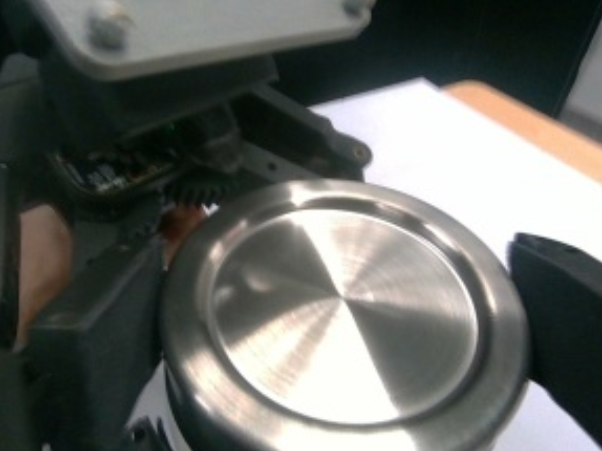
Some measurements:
the spot at (263, 225) observed depth: 9 cm
distant one of the spot at (156, 162), the spot at (445, 97): The spot at (445, 97)
lid visible: True
